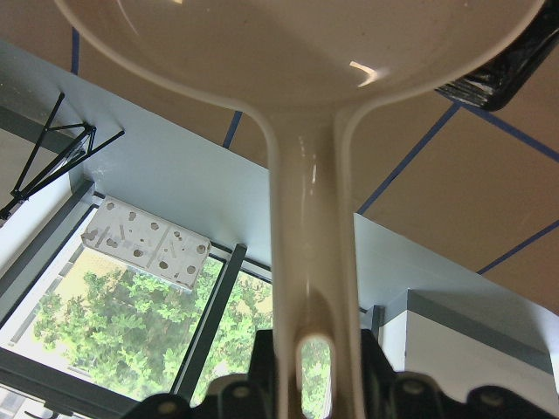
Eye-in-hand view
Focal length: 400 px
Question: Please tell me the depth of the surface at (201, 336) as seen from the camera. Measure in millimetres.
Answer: around 2156 millimetres

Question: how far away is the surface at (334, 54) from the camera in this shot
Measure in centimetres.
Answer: around 18.5 centimetres

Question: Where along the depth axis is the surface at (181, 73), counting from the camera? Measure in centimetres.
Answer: around 18.2 centimetres

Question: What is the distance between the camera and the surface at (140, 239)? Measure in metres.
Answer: around 2.229 metres

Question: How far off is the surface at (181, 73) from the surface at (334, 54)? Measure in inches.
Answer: around 2.8 inches

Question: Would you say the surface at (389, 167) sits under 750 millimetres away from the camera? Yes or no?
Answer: yes

